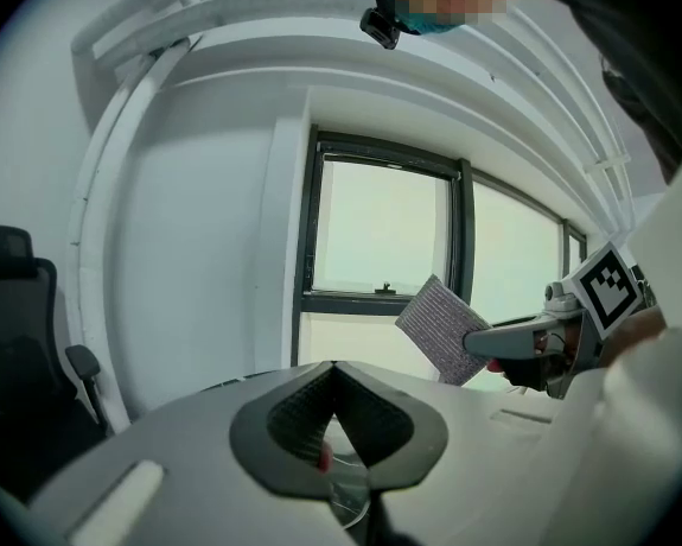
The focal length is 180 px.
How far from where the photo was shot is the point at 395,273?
97.0 centimetres

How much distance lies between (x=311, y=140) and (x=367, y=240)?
58.7 cm

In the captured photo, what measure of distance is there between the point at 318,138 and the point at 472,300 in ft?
4.365

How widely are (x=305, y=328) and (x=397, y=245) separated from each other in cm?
66.2

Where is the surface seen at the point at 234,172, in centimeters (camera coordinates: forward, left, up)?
(51.1, 36.3, 34.8)

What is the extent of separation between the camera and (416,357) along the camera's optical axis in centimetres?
99.2

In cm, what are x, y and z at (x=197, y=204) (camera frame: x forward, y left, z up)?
(49.7, 49.7, 24.1)

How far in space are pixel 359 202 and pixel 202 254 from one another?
76.4cm

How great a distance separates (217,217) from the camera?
0.510 metres

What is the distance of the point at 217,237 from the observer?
1.684 ft

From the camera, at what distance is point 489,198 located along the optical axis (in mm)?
1025

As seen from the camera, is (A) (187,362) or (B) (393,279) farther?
(B) (393,279)

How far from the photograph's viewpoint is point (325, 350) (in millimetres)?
920

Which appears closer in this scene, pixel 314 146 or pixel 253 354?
pixel 253 354

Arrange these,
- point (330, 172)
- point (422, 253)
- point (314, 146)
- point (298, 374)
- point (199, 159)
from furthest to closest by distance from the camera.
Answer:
point (422, 253) > point (330, 172) > point (314, 146) > point (199, 159) > point (298, 374)

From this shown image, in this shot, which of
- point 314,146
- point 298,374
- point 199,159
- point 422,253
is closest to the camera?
point 298,374

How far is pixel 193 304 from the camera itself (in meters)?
0.507

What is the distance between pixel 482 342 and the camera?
0.157 meters

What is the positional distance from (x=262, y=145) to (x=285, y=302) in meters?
0.557

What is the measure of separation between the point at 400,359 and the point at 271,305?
836 millimetres

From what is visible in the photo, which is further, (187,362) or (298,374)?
(187,362)

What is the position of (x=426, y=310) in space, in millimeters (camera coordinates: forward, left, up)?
(217, -110, -48)

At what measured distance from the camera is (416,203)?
3.142 feet
